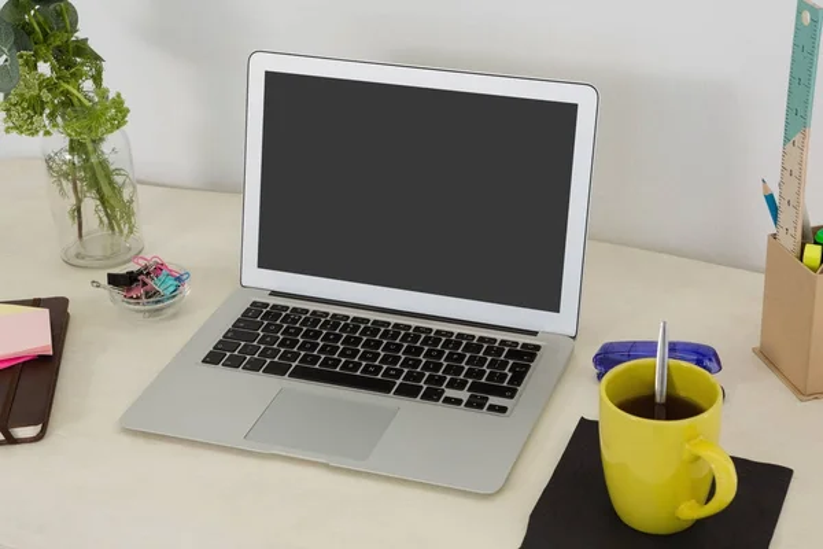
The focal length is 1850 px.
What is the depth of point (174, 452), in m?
1.510
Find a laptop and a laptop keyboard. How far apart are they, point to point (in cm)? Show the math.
Laptop: pixel (392, 271), depth ~ 166.6 cm
Laptop keyboard: pixel (377, 356), depth ~ 160.5 cm
Gap across the image ~ 7.5 cm
Depth gap = 166.6 - 160.5 = 6.1 cm
Distance = sqrt(gap across the image**2 + depth gap**2) = sqrt(7.5**2 + 6.1**2) = 9.7 cm
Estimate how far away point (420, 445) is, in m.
1.496
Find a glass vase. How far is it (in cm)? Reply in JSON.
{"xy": [93, 199], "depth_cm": 177.7}
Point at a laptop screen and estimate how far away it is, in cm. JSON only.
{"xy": [417, 190], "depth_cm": 164.3}
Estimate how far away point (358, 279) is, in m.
1.680
